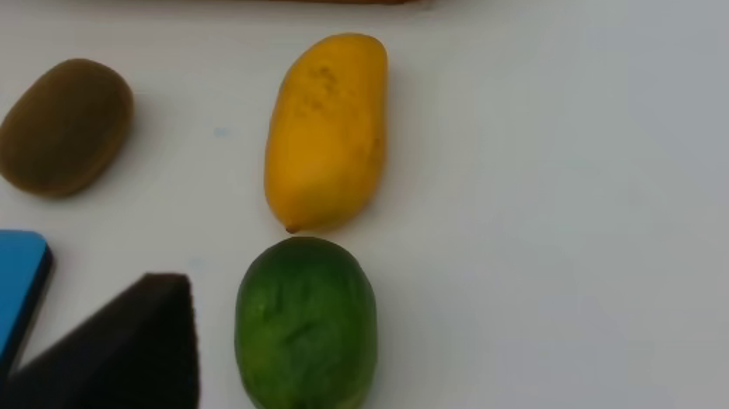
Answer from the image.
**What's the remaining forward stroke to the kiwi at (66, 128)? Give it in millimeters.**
roughly 292 mm

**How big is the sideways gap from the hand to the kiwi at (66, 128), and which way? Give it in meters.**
0.194 m left

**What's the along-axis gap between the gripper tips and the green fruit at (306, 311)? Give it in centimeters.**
roughly 17.3 cm

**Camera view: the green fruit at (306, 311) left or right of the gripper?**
left

